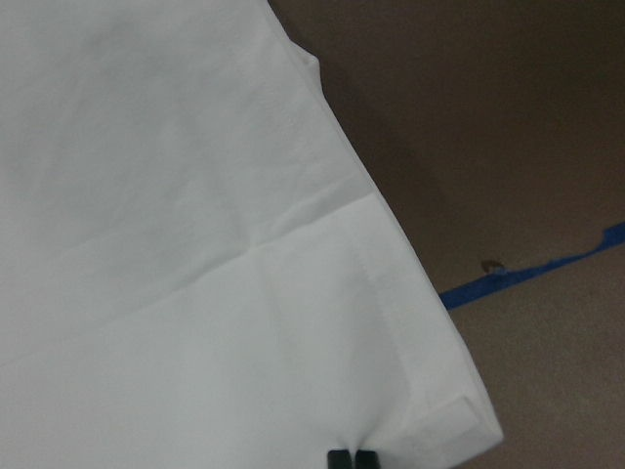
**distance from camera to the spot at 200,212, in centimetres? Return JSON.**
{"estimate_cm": 22.3}

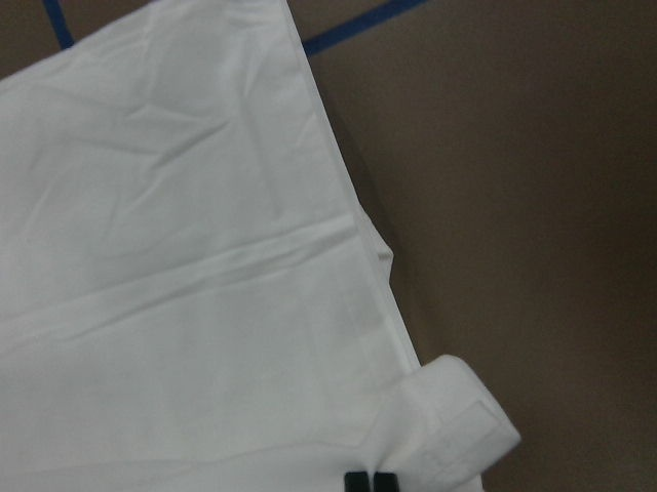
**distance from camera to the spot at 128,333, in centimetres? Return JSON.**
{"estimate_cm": 29.5}

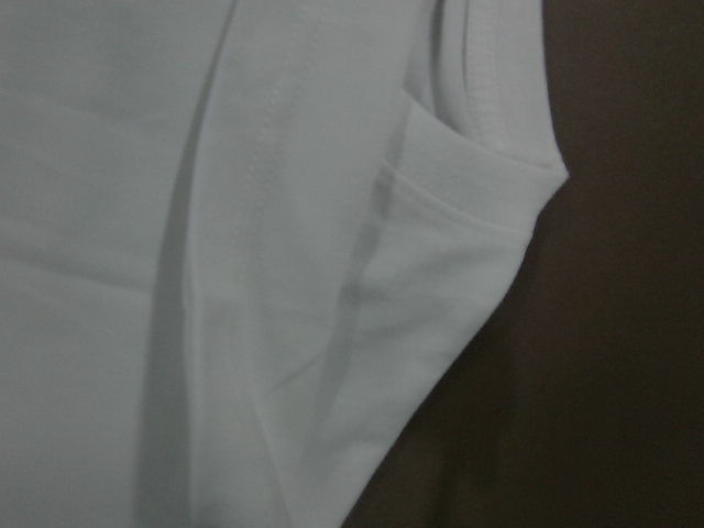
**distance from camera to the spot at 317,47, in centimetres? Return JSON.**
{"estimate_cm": 14.4}

